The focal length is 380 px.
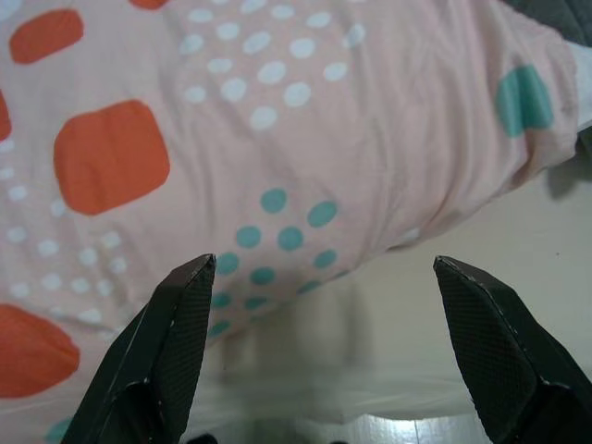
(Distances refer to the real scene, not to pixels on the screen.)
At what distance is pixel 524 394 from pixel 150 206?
17.8 centimetres

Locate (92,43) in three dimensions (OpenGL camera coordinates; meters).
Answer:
(-0.123, 0.104, -0.223)

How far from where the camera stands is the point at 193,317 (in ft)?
0.30

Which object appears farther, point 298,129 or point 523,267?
point 523,267

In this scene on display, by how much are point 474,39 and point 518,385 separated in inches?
7.85

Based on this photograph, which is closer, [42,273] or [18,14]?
[42,273]

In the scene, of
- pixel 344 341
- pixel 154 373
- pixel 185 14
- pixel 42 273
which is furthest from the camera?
pixel 344 341

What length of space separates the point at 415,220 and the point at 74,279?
193 millimetres

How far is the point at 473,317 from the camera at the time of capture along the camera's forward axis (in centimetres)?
9.0

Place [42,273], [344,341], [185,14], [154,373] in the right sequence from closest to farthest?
[154,373], [42,273], [185,14], [344,341]

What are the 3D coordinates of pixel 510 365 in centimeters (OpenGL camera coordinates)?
(4.2, -2.9, -7.4)

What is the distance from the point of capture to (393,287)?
0.956ft

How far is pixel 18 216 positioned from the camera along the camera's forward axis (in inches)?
7.55

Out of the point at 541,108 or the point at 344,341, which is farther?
the point at 344,341

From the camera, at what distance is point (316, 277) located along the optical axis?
0.766ft

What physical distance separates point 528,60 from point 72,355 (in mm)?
286

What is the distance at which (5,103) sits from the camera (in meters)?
0.21

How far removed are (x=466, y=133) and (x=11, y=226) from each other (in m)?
0.25

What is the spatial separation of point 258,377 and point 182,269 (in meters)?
0.21

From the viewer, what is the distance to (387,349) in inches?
11.06

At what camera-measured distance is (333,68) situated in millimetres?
208

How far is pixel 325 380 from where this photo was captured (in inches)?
11.02

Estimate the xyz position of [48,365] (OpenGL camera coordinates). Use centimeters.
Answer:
(-12.7, -7.5, -19.1)
